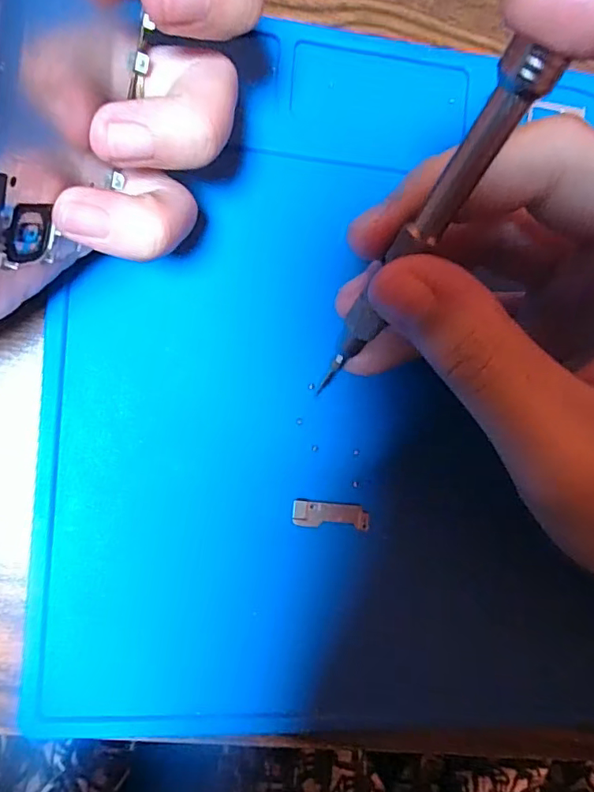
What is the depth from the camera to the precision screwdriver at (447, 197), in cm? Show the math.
Edges: (529, 41), (321, 391)
Actual size parallel to the image plane ≈ 10.3 cm
Apparent size = √((529 − 321)² + (391 − 41)²) = 407 px
Focal length ≈ 530 px
Distance = focal length × actual size ÷ apparent size = 530 × 10.3 ÷ 407 = 13.4 cm
